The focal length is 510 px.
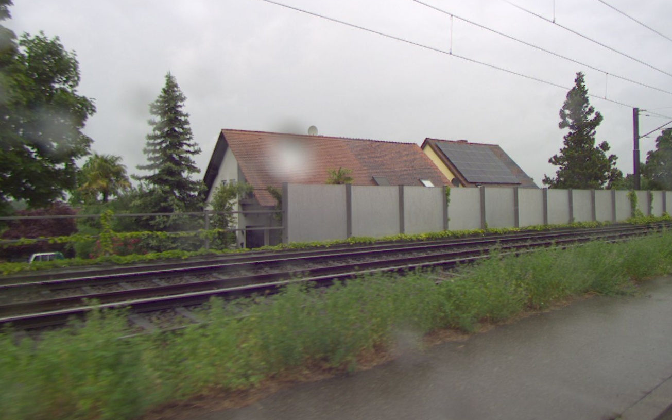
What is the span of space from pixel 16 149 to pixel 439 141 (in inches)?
1551

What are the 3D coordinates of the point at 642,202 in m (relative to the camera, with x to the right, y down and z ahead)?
(18.08, -0.44, 30.96)

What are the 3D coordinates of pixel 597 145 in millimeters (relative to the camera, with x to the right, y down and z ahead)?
(23682, -5692, 47344)

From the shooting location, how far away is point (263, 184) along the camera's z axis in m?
30.6

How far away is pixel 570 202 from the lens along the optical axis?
84.6 ft

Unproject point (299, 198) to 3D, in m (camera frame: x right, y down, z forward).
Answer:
(-1.09, -0.33, 15.04)

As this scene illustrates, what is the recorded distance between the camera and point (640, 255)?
343 inches

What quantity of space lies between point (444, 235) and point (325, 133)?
69.3 ft

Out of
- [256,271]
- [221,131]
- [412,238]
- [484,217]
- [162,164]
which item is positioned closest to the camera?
[256,271]

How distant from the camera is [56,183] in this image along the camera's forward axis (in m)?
12.9

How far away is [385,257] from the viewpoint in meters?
13.6

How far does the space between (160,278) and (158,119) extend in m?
16.4

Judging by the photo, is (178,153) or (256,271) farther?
(178,153)

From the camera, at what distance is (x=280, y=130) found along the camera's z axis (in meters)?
36.2

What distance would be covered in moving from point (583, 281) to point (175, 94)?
71.2 feet

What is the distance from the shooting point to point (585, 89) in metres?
47.4

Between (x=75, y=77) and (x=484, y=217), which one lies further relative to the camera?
(x=484, y=217)

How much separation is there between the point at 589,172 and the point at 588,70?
9.29m

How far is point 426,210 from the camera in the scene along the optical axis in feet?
61.7

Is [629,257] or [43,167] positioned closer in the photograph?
[629,257]

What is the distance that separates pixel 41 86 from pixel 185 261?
238 inches

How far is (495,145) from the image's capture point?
53.4m

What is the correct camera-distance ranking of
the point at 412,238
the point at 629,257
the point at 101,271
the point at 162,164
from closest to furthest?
the point at 629,257, the point at 101,271, the point at 412,238, the point at 162,164
